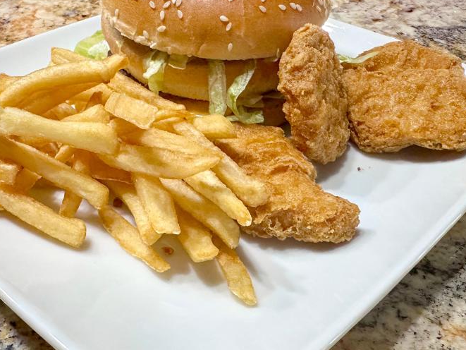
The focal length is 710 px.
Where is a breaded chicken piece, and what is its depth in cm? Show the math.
Position in the image: (289, 190)
Edge pixels: (235, 125), (338, 242)
Span in the image = √((338 - 235)² + (242 - 125)²) = 156 px
True span ≈ 5.6 cm
Depth = focal length · true span / span in the image = 710 · 5.6 / 156 = 25.5 cm
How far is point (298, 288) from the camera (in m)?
0.234
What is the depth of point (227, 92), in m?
0.296
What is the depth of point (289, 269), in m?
0.243
